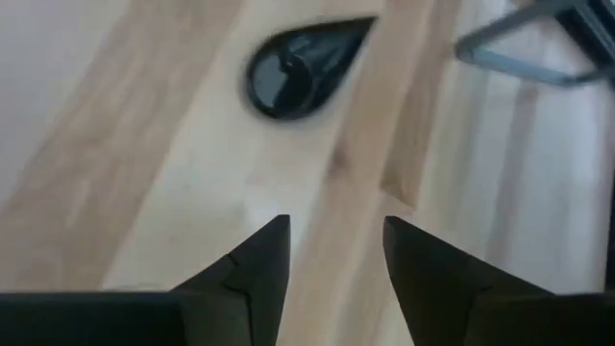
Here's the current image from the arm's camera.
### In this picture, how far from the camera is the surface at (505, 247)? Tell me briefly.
Roughly 0.277 metres.

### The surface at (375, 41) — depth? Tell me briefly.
Around 0.225 metres.

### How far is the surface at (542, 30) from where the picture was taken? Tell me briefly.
Estimated at 0.341 metres.

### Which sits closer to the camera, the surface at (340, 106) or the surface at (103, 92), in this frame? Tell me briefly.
The surface at (103, 92) is the nearer one.

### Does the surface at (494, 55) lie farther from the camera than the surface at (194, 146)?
Yes.

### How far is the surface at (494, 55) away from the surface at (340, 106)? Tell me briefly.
They're about 0.188 metres apart.

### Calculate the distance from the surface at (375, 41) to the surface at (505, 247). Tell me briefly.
They're about 0.213 metres apart.

